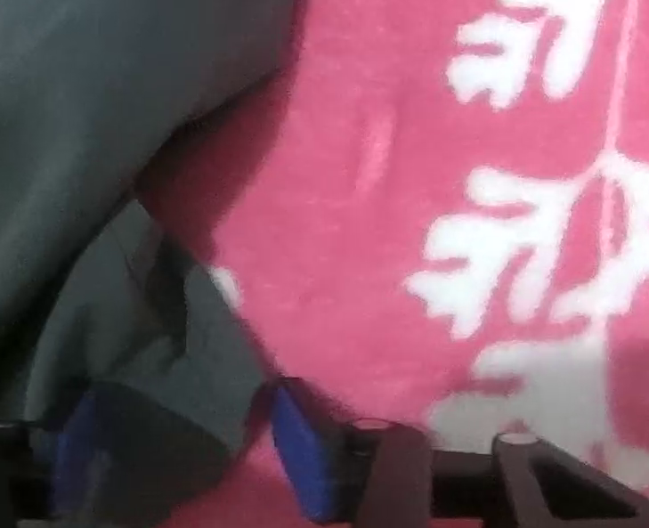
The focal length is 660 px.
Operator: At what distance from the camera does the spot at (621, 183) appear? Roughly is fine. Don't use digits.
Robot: One hundred forty-five millimetres
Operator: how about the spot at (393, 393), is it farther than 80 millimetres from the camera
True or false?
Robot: True
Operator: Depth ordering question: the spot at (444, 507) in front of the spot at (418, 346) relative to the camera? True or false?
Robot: True
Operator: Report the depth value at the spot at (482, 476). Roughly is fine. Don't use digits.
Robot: Ninety-two millimetres
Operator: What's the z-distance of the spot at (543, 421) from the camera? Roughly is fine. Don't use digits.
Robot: One hundred forty-six millimetres
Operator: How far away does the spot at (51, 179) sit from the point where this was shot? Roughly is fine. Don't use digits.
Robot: One hundred sixty millimetres
